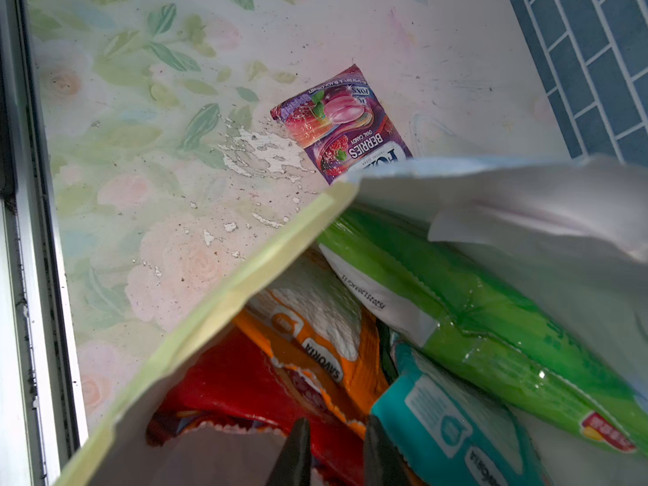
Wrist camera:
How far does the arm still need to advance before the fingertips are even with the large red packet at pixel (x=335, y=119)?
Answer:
358 mm
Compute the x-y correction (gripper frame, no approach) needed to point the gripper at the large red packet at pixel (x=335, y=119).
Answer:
right 5 mm / up 65 mm
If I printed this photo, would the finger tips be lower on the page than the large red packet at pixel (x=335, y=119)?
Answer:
yes
